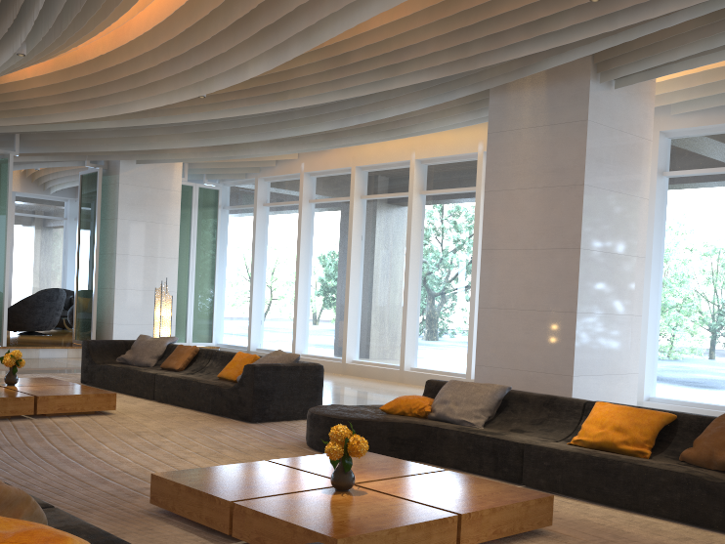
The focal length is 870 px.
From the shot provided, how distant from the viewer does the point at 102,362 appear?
1083 cm

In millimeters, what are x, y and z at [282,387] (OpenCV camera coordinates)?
(-790, 1146, 8560)

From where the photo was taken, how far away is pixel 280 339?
53.2 ft

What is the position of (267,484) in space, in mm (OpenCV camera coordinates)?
(-520, 1161, 4670)

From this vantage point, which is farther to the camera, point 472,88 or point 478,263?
point 478,263

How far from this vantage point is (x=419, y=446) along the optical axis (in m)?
6.70

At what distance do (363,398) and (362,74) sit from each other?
4.08 m

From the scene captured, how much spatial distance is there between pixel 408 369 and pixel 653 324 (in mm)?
4224

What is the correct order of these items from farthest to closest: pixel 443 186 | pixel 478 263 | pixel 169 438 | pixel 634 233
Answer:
pixel 443 186
pixel 478 263
pixel 634 233
pixel 169 438

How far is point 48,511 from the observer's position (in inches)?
139

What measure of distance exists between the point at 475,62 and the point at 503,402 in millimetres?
3323

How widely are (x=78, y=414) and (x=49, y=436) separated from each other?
4.26 feet

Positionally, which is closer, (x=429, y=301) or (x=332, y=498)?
(x=332, y=498)

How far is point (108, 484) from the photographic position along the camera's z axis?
544 cm

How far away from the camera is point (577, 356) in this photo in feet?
27.7

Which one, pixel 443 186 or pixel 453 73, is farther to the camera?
pixel 443 186

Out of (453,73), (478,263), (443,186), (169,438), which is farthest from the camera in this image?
(443,186)

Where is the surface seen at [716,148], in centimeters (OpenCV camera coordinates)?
(418, -145, 1027)

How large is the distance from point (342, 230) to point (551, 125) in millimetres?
6748

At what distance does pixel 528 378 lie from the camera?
8.80m

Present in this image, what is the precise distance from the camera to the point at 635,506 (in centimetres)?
530

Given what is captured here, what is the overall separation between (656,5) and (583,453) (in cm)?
343

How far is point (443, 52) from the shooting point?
27.8 ft
